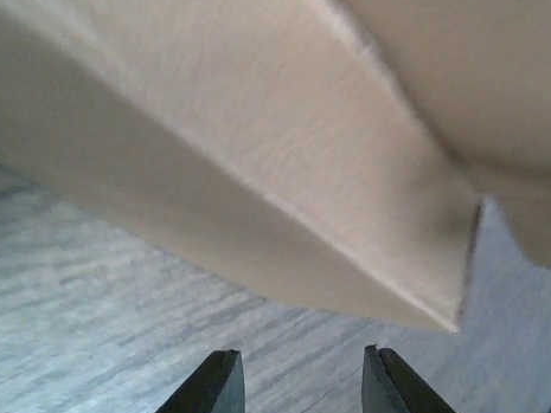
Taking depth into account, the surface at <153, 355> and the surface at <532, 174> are 0.142 m apart.
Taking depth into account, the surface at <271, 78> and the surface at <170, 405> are 0.062 m apart.
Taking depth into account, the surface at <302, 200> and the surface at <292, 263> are 0.039 m apart.
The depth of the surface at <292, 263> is 0.134 m.
